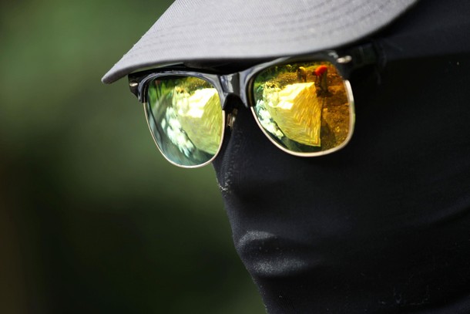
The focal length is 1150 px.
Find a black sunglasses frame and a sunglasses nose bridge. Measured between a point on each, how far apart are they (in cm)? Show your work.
Black sunglasses frame: pixel (244, 86), depth ≈ 58.1 cm
Sunglasses nose bridge: pixel (231, 89), depth ≈ 58.9 cm
Offset in the image plane ≈ 0.7 cm
Depth offset = 58.9 - 58.1 = 0.8 cm
Distance = √(offset in the image plane² + depth offset²) = √(0.7² + 0.8²) = 1.1 cm
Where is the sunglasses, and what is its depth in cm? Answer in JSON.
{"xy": [265, 90], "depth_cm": 58.1}
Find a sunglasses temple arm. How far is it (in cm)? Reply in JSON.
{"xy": [360, 56], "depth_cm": 54.5}
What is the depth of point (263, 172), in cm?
60.0
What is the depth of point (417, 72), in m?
0.574
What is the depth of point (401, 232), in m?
0.587
